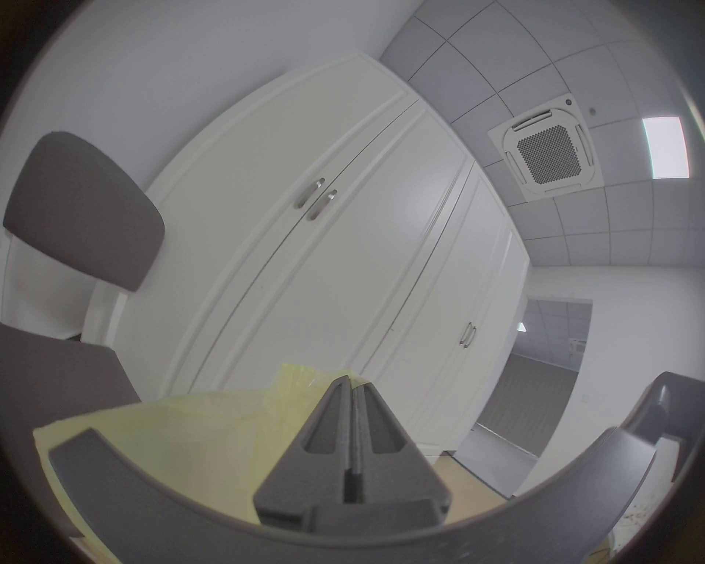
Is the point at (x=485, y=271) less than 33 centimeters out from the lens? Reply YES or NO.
NO
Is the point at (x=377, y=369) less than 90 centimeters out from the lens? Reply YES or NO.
YES
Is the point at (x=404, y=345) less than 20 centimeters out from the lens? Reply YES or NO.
NO
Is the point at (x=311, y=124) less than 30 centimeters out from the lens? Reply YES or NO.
NO
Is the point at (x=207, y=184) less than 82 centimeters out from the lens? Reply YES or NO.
YES
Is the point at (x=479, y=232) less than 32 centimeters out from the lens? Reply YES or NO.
NO
